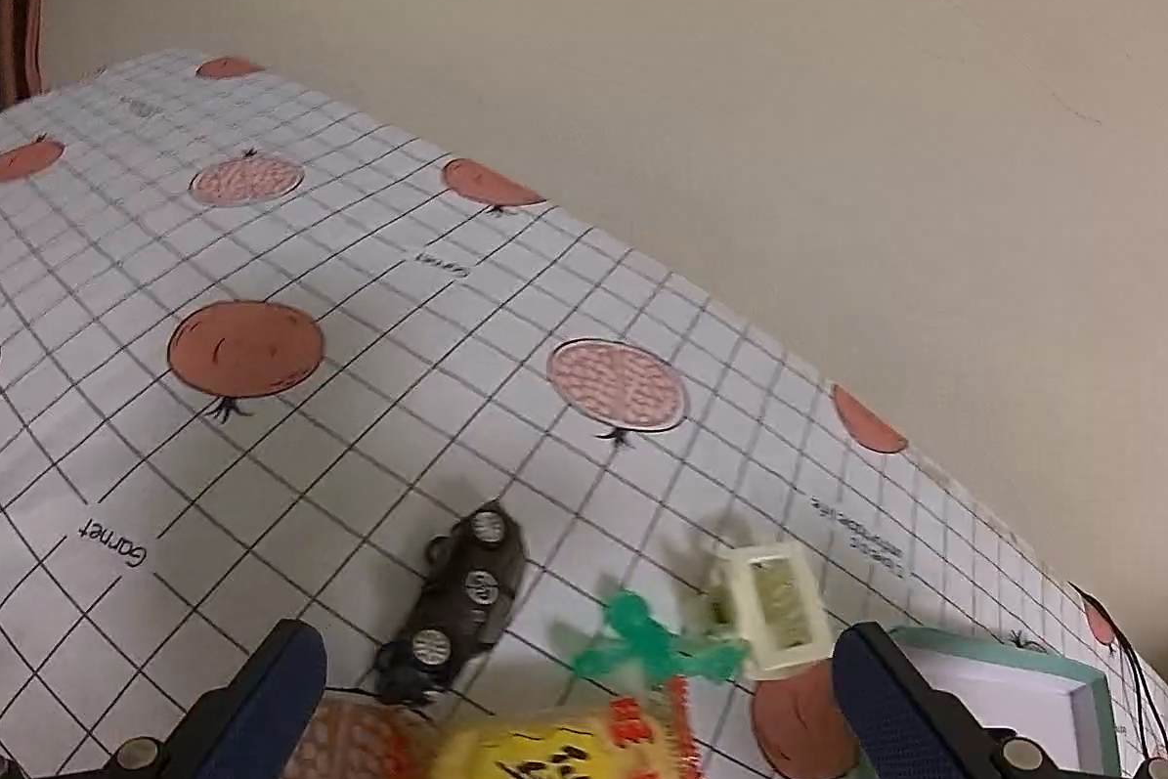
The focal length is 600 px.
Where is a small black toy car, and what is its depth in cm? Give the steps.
Pixel: (460, 614)
Edges: (421, 592), (502, 631)
Size in pixels = sqrt((502 - 421)^2 + (631 - 592)^2) = 90 px
True size: about 2.7 cm
Depth = focal length * true size / size in pixels = 600 * 2.7 / 90 = 18.0 cm
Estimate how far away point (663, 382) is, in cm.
30.7
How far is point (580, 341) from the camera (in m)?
0.303
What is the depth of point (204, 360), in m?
0.220
